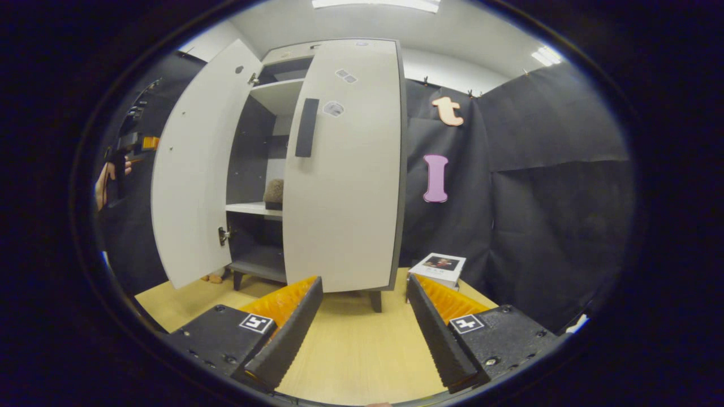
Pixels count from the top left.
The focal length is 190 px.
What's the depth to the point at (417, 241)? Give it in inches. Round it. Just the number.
37
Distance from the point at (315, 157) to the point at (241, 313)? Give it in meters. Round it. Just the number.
0.34
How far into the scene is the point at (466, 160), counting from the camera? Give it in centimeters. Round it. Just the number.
93
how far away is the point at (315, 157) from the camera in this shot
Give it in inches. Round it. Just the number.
14
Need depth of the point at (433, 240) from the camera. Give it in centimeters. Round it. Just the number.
95
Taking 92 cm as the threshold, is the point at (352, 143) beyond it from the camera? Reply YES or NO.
NO
